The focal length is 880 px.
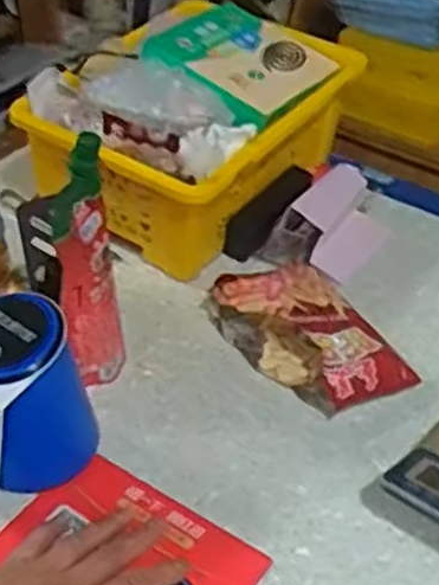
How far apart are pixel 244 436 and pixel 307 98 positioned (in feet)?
1.046

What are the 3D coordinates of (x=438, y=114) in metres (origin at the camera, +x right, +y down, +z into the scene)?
(0.380, -0.309, 1.596)

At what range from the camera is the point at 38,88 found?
783 mm

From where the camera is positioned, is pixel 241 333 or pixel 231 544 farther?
pixel 241 333

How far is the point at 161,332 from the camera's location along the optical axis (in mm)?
734

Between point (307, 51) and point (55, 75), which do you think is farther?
point (307, 51)

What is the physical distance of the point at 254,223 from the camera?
83.3 cm

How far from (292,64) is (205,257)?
0.215 meters

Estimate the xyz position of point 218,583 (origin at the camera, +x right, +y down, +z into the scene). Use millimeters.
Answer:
(-1, 186, 550)

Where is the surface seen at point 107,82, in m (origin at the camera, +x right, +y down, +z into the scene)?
(-0.095, -0.175, 0.744)

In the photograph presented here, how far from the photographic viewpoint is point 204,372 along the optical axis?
70.1 centimetres

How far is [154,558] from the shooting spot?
551mm

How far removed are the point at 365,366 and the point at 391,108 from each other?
3.387ft

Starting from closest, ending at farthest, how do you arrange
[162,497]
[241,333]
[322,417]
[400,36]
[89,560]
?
[89,560]
[162,497]
[322,417]
[241,333]
[400,36]

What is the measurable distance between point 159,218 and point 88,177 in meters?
0.161

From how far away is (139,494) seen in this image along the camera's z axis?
603 mm

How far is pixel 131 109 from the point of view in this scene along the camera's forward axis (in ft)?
2.464

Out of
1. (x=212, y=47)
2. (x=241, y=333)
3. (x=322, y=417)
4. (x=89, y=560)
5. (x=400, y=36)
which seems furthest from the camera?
(x=400, y=36)

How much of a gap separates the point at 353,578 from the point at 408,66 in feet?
3.874

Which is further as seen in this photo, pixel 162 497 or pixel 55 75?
pixel 55 75

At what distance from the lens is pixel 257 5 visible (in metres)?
1.764

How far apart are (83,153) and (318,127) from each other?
0.344 meters

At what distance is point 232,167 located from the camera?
71.6cm
